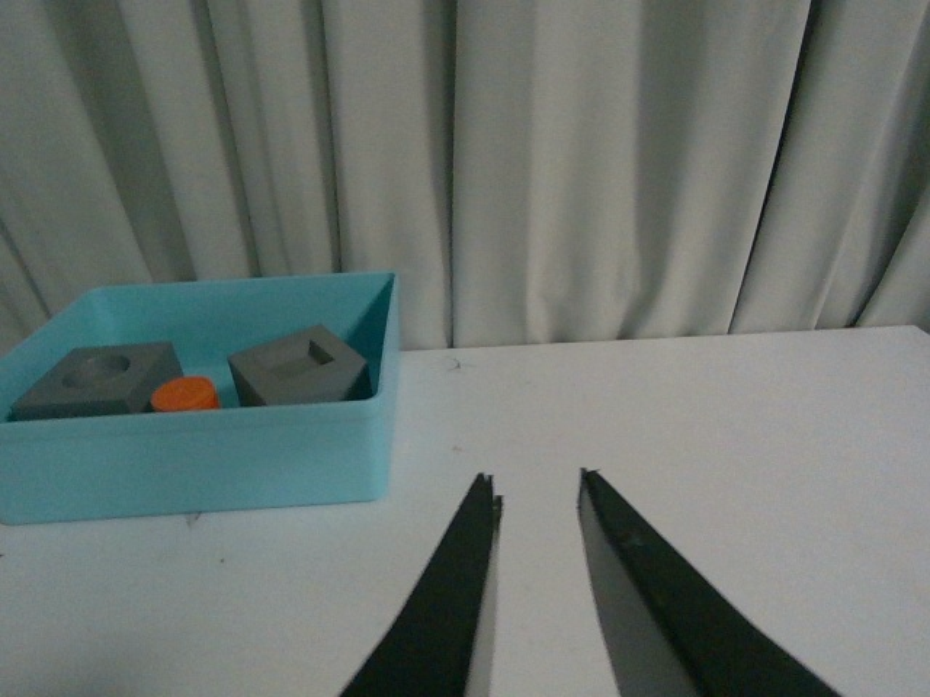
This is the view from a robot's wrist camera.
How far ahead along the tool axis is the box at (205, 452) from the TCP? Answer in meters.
Approx. 0.250 meters.
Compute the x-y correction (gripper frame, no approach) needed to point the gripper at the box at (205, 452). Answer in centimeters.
It's 19.8 centimeters left and 20.1 centimeters down in the gripper's frame.
